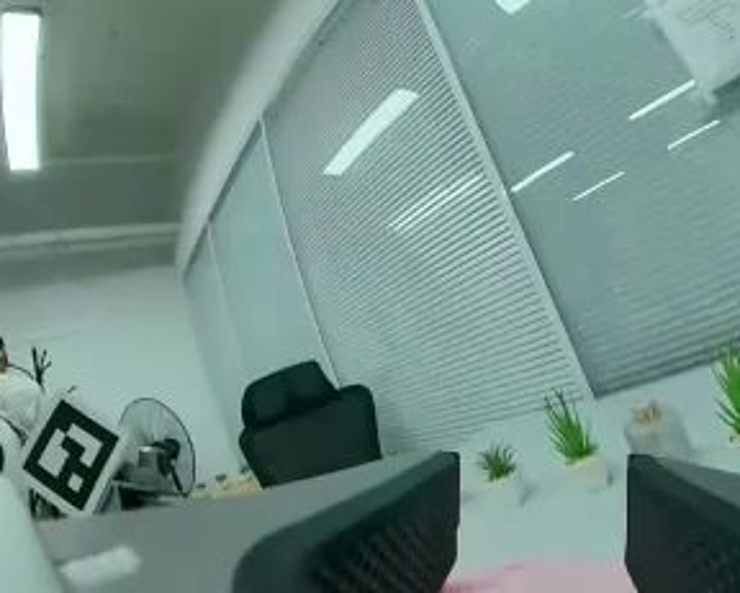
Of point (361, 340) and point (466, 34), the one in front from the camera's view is point (466, 34).
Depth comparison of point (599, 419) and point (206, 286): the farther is point (206, 286).
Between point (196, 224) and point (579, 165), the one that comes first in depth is point (579, 165).
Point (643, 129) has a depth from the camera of 62.2 cm.
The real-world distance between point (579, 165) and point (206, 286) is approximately 292.1 cm.
